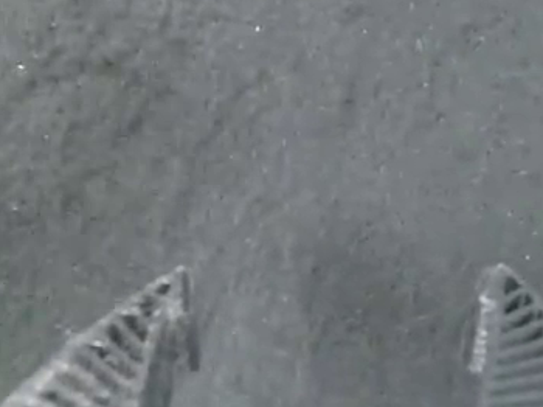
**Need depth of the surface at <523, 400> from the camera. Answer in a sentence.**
The surface at <523, 400> is at a depth of 97 millimetres.

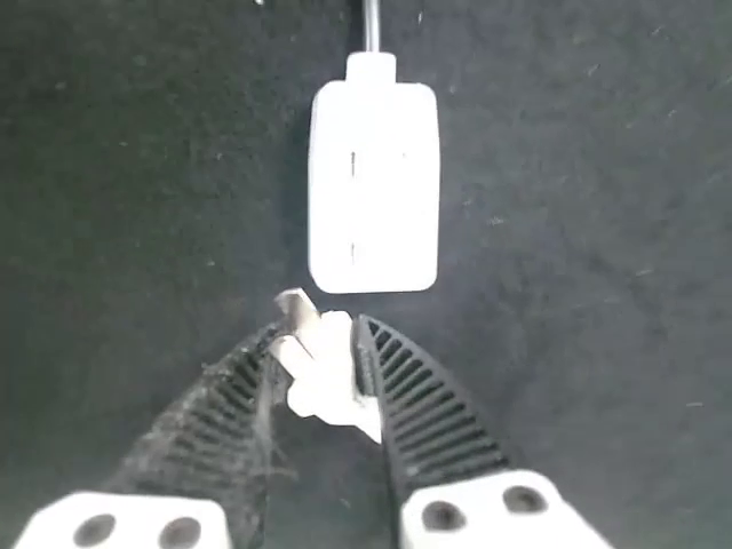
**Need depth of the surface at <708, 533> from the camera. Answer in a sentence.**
The surface at <708, 533> is at a depth of 211 millimetres.

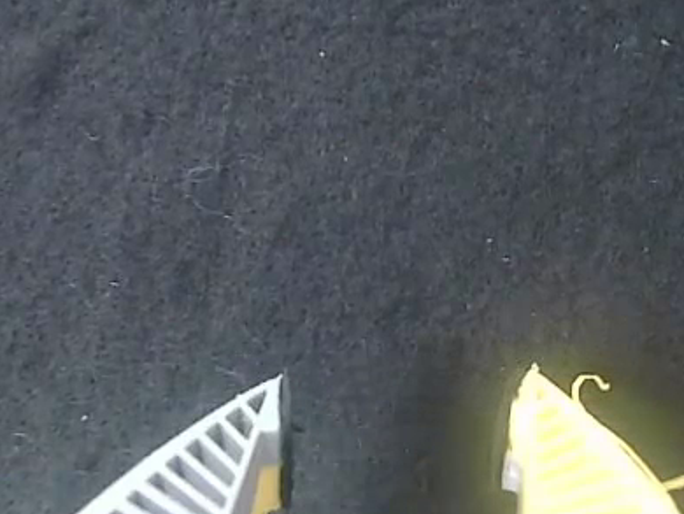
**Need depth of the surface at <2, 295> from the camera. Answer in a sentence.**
The surface at <2, 295> is at a depth of 168 millimetres.

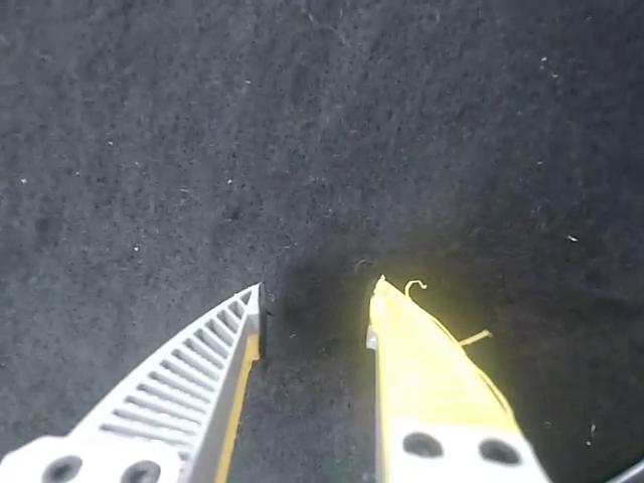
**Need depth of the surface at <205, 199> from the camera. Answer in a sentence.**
The surface at <205, 199> is at a depth of 130 millimetres.

